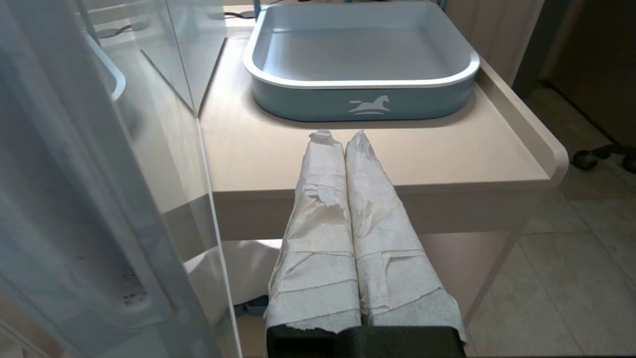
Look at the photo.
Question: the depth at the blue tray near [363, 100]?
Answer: ~485 mm

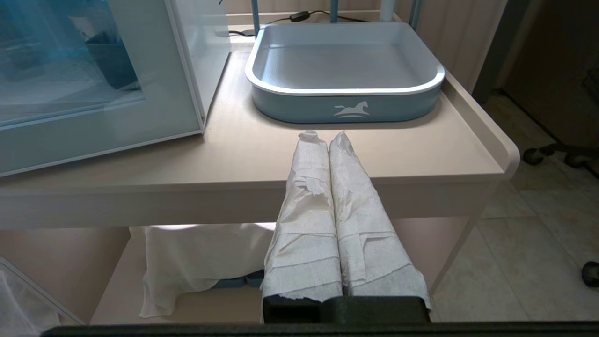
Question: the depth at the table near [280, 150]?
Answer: ~456 mm

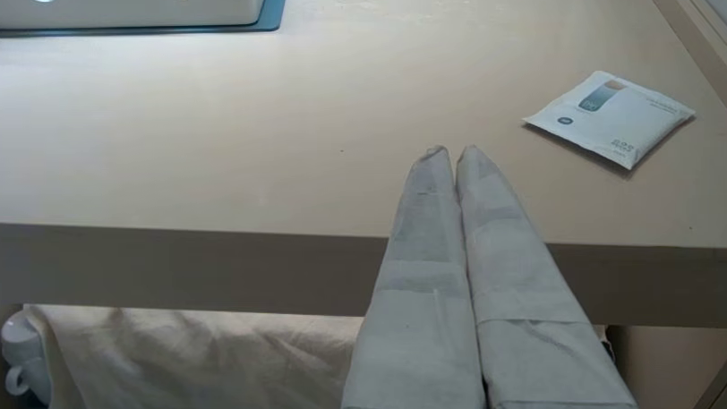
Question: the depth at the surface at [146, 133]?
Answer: ~497 mm

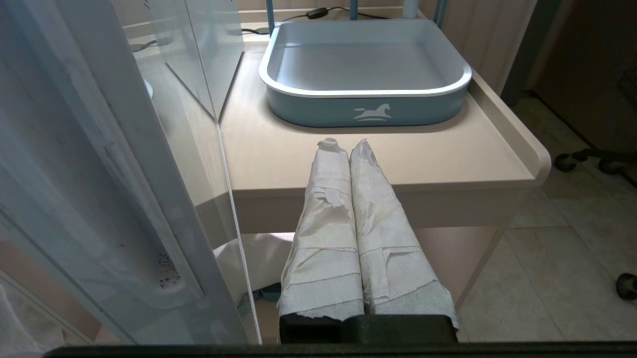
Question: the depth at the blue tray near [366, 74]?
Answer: ~638 mm

